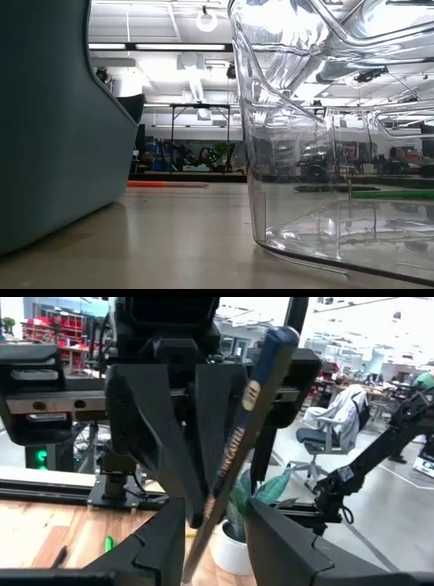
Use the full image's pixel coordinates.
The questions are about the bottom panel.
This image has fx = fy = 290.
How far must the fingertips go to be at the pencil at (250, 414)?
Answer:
About 5 centimetres.
